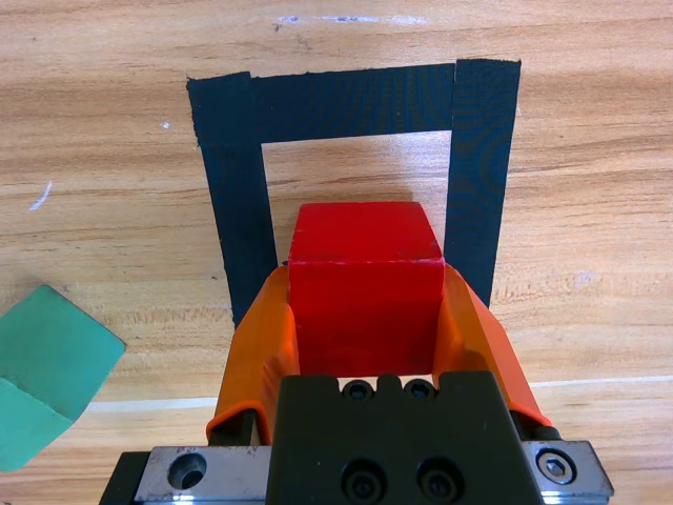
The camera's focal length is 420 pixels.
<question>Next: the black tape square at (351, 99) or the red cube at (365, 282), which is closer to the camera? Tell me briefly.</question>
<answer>Pretty sure it's the red cube.</answer>
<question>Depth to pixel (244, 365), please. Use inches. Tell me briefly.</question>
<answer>I'd estimate 3.7 inches.</answer>
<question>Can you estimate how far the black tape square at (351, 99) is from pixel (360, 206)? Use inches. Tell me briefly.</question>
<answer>Approximately 1.3 inches.</answer>
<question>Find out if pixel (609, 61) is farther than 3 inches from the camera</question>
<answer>yes</answer>
